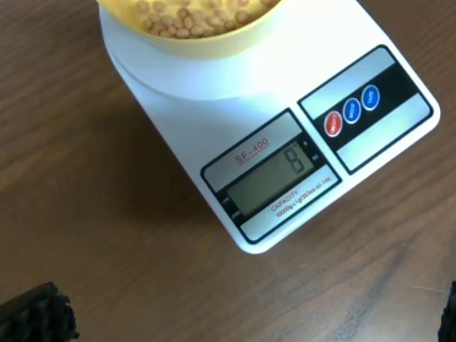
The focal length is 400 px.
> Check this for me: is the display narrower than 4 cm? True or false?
True
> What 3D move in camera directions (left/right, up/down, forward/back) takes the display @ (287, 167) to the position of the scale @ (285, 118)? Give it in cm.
0.1 to the left, 3.0 up, 0.3 forward
